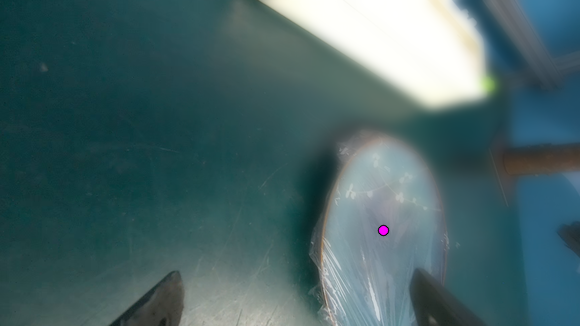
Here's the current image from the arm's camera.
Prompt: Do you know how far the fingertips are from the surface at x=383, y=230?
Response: Approximately 18.7 centimetres.

